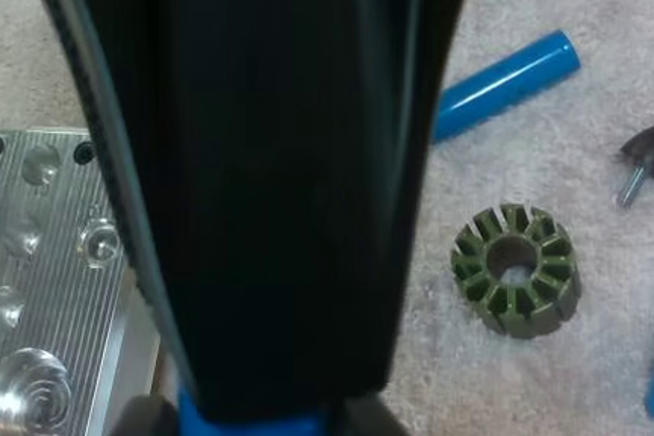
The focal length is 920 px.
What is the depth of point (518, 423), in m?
0.336
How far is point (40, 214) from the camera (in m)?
0.377
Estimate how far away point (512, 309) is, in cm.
31.3
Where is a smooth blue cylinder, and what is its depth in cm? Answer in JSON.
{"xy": [538, 65], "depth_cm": 36.4}
